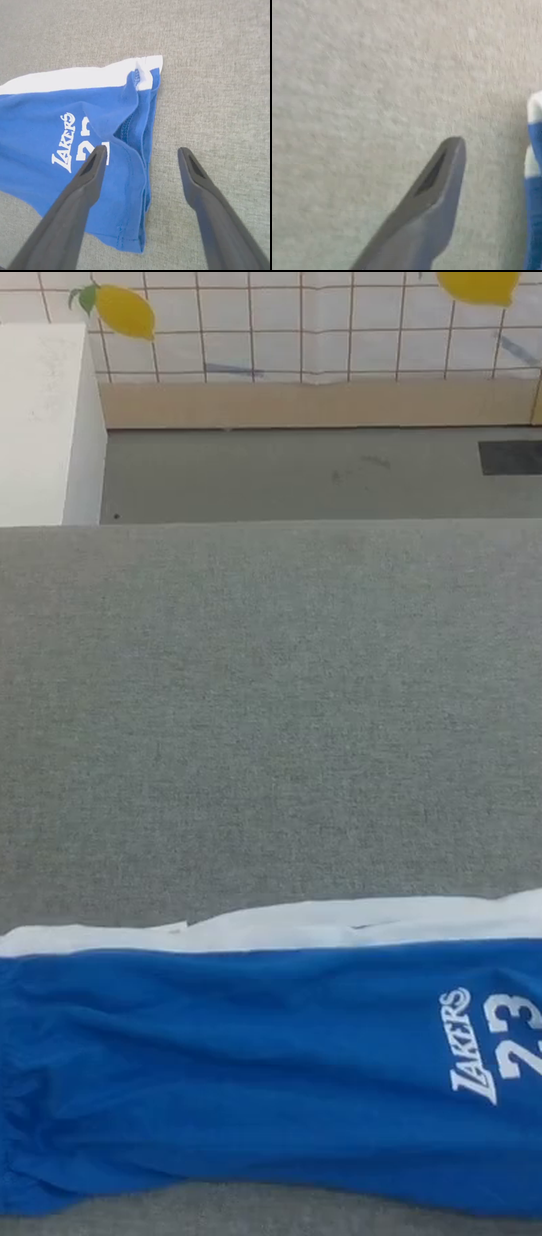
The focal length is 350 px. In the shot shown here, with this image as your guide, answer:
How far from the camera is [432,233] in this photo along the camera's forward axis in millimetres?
84

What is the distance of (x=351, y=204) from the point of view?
0.17 meters

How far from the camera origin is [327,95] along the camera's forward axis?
0.17 meters

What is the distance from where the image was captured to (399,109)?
173mm

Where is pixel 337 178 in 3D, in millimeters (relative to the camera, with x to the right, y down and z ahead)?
(-28, 18, 166)

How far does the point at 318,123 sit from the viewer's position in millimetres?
169

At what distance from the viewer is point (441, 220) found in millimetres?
87

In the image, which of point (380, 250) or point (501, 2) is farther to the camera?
point (501, 2)

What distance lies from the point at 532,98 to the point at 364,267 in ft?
0.39

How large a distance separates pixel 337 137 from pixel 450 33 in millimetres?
74

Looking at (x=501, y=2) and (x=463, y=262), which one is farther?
(x=501, y=2)

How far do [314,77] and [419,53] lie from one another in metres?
0.05

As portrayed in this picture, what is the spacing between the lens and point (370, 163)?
0.17 meters

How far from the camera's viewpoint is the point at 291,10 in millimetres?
178

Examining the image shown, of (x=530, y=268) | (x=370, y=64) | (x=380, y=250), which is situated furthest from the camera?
(x=370, y=64)

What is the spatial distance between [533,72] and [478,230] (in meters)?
0.09

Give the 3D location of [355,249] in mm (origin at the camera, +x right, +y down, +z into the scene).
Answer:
(-21, 48, 163)

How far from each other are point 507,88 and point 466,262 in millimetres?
89

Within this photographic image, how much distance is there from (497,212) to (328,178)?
77 millimetres

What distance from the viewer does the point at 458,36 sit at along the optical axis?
18.2cm

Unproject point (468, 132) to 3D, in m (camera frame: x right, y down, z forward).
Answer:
(0.029, -0.002, 0.173)

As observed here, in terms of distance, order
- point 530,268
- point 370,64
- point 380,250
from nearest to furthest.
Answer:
1. point 380,250
2. point 530,268
3. point 370,64

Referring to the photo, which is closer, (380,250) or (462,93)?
(380,250)
